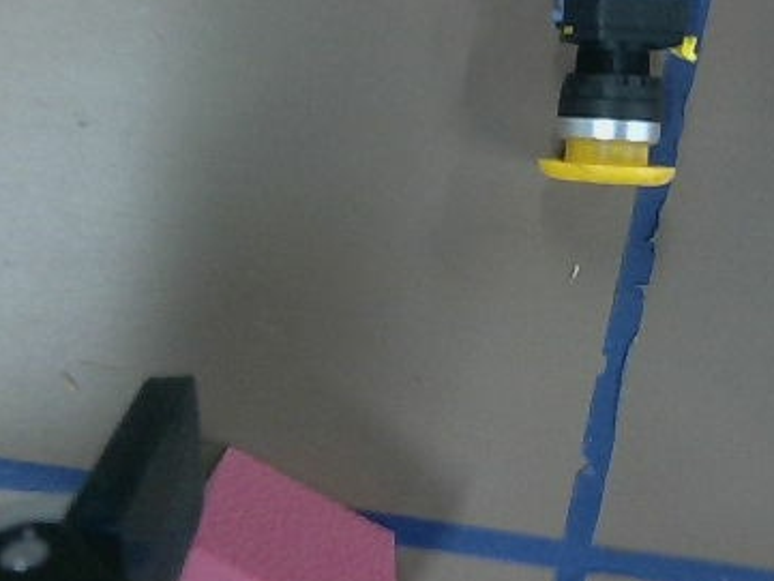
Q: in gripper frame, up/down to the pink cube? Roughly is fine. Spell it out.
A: down three inches
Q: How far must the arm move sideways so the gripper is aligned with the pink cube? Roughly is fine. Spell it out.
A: left two inches
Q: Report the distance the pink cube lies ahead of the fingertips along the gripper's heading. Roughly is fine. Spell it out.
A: three inches
